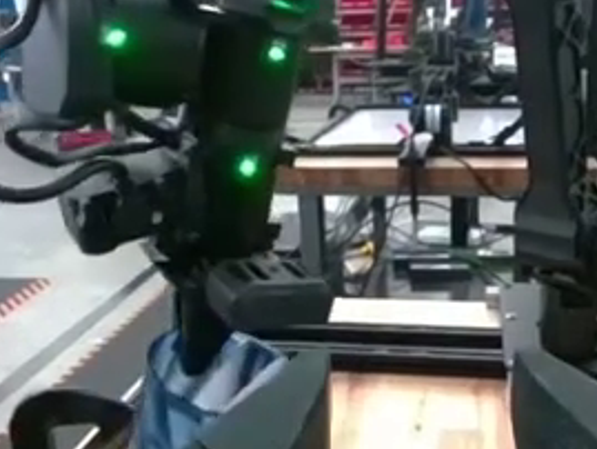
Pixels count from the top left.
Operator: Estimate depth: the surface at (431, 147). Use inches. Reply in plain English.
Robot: In this image, the depth of the surface at (431, 147) is roughly 68.0 inches.
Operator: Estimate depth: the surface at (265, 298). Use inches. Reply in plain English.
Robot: In this image, the depth of the surface at (265, 298) is roughly 13.4 inches.
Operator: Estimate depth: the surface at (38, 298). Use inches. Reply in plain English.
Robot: In this image, the depth of the surface at (38, 298) is roughly 131.3 inches.
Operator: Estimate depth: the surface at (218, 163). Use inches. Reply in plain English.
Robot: In this image, the depth of the surface at (218, 163) is roughly 14.6 inches.
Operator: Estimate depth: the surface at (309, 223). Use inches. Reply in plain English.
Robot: In this image, the depth of the surface at (309, 223) is roughly 69.3 inches.
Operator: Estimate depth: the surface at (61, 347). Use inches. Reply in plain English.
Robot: In this image, the depth of the surface at (61, 347) is roughly 111.2 inches.
